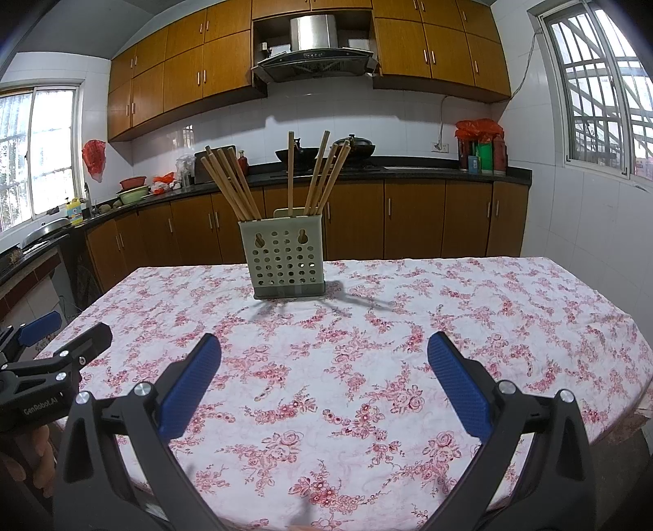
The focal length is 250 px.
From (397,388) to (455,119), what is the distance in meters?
2.254

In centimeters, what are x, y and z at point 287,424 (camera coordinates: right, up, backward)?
(-3.6, -15.2, -20.7)

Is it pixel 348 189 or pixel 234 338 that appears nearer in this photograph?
pixel 234 338

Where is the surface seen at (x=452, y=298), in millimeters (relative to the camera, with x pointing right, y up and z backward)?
(223, -56, -397)

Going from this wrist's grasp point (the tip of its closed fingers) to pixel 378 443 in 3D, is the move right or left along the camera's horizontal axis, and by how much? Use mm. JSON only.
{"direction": "right", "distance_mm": 47}

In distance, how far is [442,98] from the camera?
5.270 feet

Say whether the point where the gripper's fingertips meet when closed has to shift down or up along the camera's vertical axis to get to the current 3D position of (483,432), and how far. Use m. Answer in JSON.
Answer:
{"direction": "down", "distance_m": 0.017}

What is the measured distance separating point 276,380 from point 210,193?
1.556 meters

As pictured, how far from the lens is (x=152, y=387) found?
2.45 inches

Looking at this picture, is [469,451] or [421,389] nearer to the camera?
[469,451]

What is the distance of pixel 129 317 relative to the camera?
0.367 metres

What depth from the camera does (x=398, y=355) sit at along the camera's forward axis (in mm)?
286

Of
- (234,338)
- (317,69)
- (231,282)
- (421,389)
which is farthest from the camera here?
(317,69)

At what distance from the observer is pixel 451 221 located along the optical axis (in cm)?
149.1

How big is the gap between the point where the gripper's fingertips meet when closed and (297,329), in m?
0.227

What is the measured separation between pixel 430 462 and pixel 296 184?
4.917ft

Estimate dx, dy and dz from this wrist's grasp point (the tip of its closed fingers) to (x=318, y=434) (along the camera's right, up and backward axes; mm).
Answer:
(-7, -120, -66)

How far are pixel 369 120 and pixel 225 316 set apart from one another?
6.346 feet

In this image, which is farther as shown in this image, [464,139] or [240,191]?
[464,139]

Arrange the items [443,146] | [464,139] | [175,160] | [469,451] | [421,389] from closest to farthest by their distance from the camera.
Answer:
[469,451]
[421,389]
[464,139]
[443,146]
[175,160]

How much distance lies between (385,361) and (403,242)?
139.3 cm

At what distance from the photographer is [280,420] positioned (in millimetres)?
212

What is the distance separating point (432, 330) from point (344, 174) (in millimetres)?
1279

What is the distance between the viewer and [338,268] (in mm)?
529

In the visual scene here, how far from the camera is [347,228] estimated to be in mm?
1560

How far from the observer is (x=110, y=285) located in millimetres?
1279

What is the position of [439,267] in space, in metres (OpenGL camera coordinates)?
(0.252, -0.002, -0.512)
